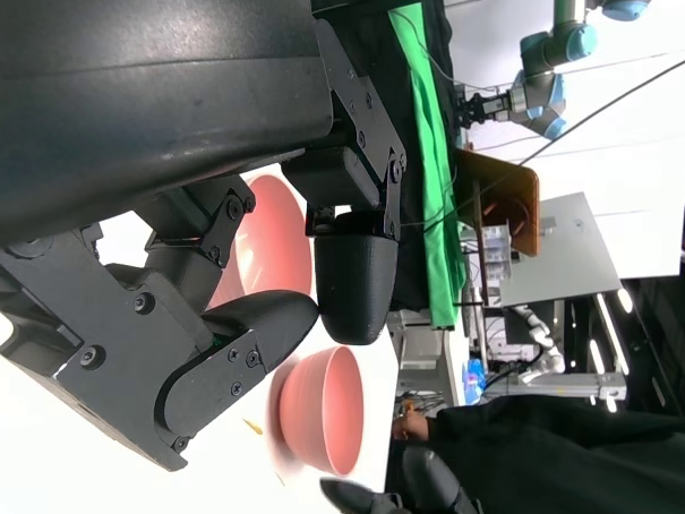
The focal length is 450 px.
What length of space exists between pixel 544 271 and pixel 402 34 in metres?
1.02

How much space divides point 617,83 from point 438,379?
1.53m

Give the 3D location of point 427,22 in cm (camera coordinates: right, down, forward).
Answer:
(23.5, -65.2, 122.9)

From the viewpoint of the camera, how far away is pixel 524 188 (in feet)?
3.77

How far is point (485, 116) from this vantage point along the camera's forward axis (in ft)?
4.71

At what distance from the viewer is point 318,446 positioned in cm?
38.2

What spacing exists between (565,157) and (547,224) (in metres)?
0.67

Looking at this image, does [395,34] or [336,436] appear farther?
[395,34]

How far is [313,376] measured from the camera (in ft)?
1.33

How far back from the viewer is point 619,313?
4.65 meters

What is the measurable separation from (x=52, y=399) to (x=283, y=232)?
0.25m

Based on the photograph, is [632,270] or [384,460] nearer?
[384,460]

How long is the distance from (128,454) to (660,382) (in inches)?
208.26

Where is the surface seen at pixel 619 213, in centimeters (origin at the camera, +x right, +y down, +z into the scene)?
(142.3, -22.4, 228.4)

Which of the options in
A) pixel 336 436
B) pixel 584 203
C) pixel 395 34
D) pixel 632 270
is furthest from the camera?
pixel 632 270

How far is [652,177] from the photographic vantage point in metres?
2.14

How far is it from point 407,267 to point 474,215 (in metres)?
0.23

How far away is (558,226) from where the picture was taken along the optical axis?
1.66m

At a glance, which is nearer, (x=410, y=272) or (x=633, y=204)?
(x=410, y=272)

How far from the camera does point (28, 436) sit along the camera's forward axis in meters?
0.20

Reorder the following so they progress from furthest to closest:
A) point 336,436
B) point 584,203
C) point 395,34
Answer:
point 584,203 → point 395,34 → point 336,436

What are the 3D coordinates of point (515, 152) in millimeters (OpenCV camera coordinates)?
(764, -463, 1968)

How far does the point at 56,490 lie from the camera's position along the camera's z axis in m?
0.21
